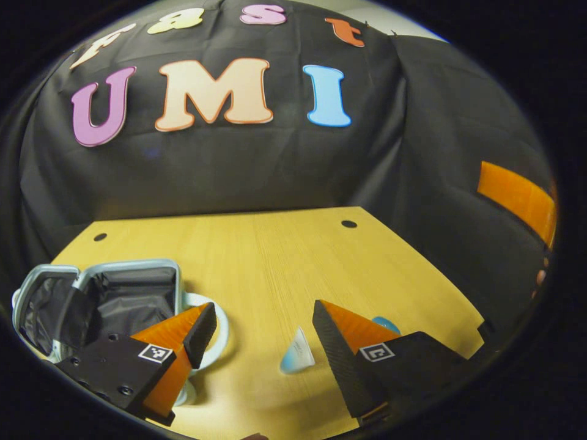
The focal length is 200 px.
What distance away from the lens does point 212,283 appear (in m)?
0.369

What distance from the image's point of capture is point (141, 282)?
0.283 meters

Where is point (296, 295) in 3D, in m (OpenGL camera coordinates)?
(0.011, -0.171, -0.365)

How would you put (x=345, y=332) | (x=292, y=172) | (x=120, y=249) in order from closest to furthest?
(x=345, y=332) → (x=120, y=249) → (x=292, y=172)

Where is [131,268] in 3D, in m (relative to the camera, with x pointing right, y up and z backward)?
(-0.314, -0.110, -0.275)

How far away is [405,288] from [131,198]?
0.903 metres

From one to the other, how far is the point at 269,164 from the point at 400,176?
1.992 ft

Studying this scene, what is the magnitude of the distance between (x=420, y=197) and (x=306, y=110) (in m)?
0.679

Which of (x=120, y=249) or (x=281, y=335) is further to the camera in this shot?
(x=120, y=249)

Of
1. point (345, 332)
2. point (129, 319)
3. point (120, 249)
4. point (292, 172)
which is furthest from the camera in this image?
point (292, 172)

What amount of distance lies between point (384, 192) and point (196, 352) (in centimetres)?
90.3

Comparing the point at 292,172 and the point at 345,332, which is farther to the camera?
the point at 292,172

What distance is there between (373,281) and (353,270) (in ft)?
0.194

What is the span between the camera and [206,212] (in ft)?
2.152

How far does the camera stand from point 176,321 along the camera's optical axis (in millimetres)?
91

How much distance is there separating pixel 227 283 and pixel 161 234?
32.7 centimetres

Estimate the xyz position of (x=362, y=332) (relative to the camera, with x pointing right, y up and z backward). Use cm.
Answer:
(4.3, -7.2, -9.0)

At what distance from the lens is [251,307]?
1.062 feet

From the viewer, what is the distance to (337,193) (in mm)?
800

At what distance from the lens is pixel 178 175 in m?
0.548

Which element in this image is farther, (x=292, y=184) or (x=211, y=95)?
(x=292, y=184)

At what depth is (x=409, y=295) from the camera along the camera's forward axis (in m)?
0.366

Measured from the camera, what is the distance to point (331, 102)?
585 mm
